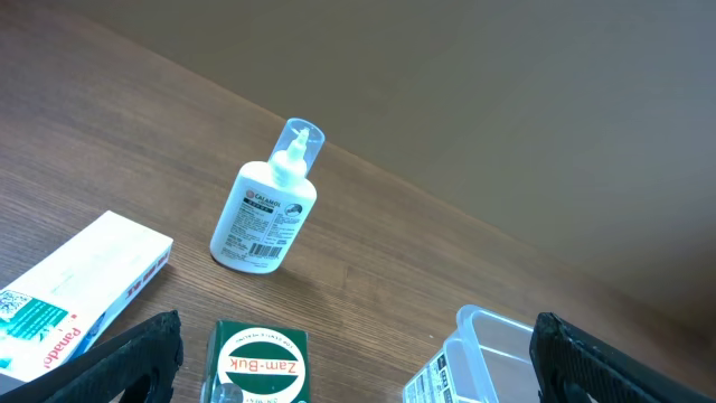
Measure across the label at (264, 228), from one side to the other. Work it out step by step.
Actual span ≈ 5.0 cm
Edge pixels: (235, 217), (293, 239)
Span in pixels = √((293 − 235)² + (239 − 217)²) = 62 px
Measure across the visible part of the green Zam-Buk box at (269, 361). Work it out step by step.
Actual span ≈ 6.4 cm
Edge pixels: (207, 361), (308, 361)
Span in pixels = 308 − 207 = 101 px
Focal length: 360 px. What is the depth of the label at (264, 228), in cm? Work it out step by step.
Distance from the camera = focal length × actual span / span in pixels = 360 × 5.0 / 62 = 29.0 cm
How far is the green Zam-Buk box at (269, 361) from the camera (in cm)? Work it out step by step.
Distance from the camera = focal length × actual span / span in pixels = 360 × 6.4 / 101 = 22.8 cm
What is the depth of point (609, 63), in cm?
53.1
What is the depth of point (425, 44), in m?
0.527
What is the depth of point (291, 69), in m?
0.554
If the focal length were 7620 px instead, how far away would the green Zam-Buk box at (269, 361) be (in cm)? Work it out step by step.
Distance from the camera = focal length × actual span / span in pixels = 7620 × 6.4 / 101 = 482.9 cm
